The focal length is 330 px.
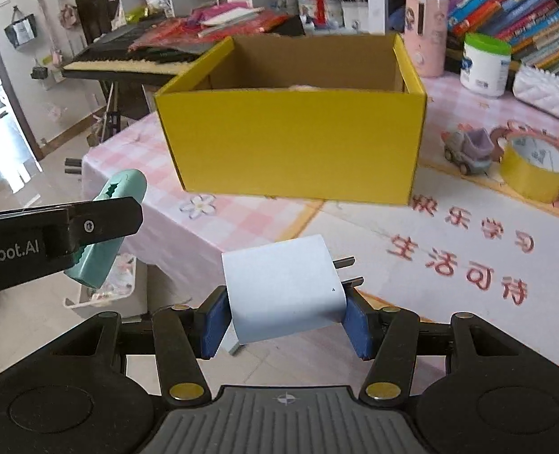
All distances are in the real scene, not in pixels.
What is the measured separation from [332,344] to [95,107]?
9.199 ft

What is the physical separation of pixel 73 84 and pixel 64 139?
443mm

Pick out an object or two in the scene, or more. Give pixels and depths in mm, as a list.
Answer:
- white charger plug (283, 289): 129 mm

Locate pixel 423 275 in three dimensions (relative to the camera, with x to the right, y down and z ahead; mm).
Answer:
(118, 41, 257)

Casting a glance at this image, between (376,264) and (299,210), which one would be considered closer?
(376,264)

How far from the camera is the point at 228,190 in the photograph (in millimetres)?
349

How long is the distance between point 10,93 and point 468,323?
9.024 feet

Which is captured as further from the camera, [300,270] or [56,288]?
[56,288]

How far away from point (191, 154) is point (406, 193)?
8.46 inches

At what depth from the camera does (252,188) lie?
0.338 m

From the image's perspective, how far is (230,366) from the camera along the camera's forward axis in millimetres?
958

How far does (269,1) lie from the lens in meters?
0.849

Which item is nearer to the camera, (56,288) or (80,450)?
(80,450)

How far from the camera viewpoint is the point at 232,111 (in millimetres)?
276

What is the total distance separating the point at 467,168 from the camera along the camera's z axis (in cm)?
33.3

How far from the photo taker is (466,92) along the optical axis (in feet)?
1.639

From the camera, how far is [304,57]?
1.388ft

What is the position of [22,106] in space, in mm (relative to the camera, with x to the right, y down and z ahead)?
(-1908, -868, 1813)
